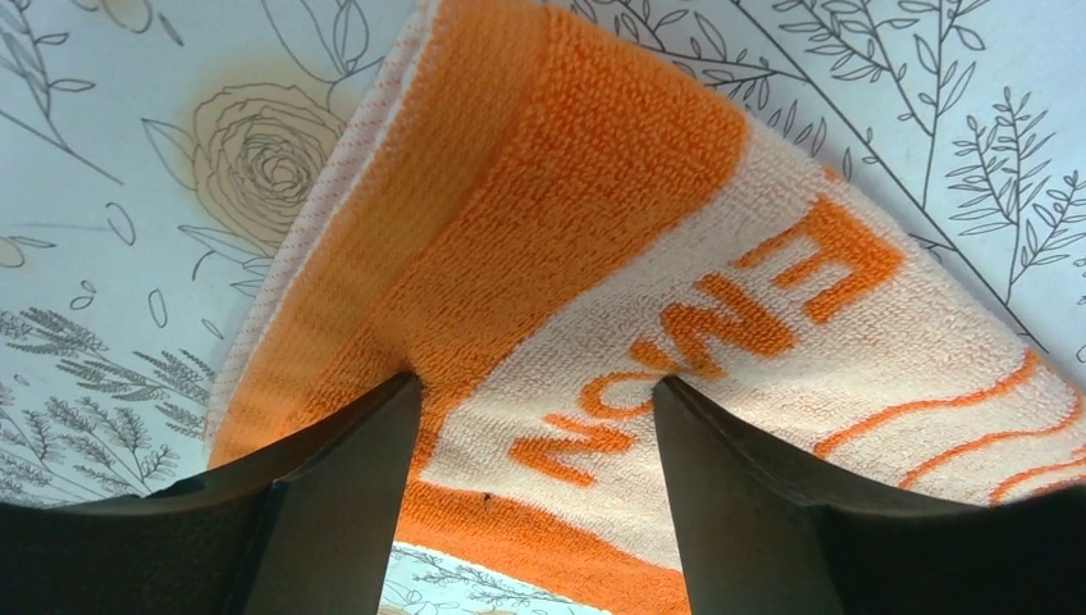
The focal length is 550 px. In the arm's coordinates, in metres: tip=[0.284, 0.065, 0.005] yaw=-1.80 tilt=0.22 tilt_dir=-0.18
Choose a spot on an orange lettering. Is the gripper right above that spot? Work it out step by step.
Orange lettering: pixel (849, 246)
Where the gripper would land: (536, 385)
Gap right in the image ≈ 0.066 m
Gap up in the image ≈ 0.049 m
Image right, in the arm's axes = (cos(yaw), sin(yaw)) = (cos(-1.80), sin(-1.80)) = (-0.227, -0.974)
Image up, in the arm's axes = (-sin(yaw), cos(yaw)) = (0.974, -0.227)
Move = gap right · image right + gap up · image up = 0.066 · (-0.227, -0.974) + 0.049 · (0.974, -0.227) = (0.033, -0.075) m
Target = tip + move = (0.284, 0.065) + (0.033, -0.075) = (0.317, -0.010) m
Length of the move = √(0.033² + (-0.075)²) = 0.082 m
Lined up (within 0.02 m)? 0.082 ≥ 0.02, so no
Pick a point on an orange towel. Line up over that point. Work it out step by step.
Orange towel: pixel (567, 237)
Where the gripper would land: (536, 385)
Gap right in the image ≈ 0.007 m
Gap up in the image ≈ 0.050 m
Image right, in the arm's axes = (cos(yaw), sin(yaw)) = (cos(-1.80), sin(-1.80)) = (-0.227, -0.974)
Image up, in the arm's axes = (-sin(yaw), cos(yaw)) = (0.974, -0.227)
Move = gap right · image right + gap up · image up = 0.007 · (-0.227, -0.974) + 0.050 · (0.974, -0.227) = (0.047, -0.018) m
Target = tip + move = (0.284, 0.065) + (0.047, -0.018) = (0.331, 0.047) m
Length of the move = √(0.047² + (-0.018)²) = 0.050 m
Lined up before moving (within 0.02 m)? 0.050 ≥ 0.02, so no
